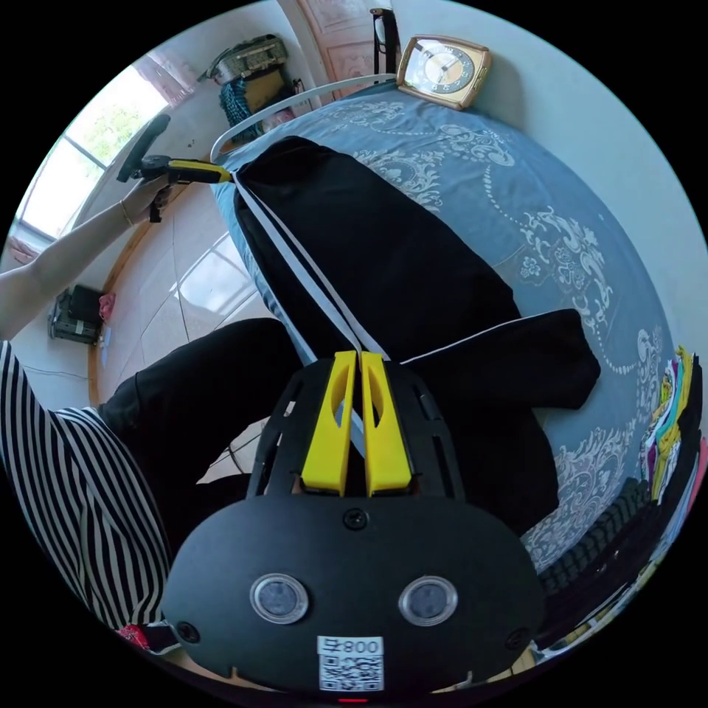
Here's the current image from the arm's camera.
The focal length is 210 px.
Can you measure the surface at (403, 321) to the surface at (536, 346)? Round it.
19 centimeters
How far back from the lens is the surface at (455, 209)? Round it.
26 centimeters
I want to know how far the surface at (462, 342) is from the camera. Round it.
23 centimeters
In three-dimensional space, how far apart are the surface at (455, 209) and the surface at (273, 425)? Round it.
38 centimeters
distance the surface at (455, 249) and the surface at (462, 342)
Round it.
13 centimeters
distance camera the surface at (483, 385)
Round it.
22 centimeters
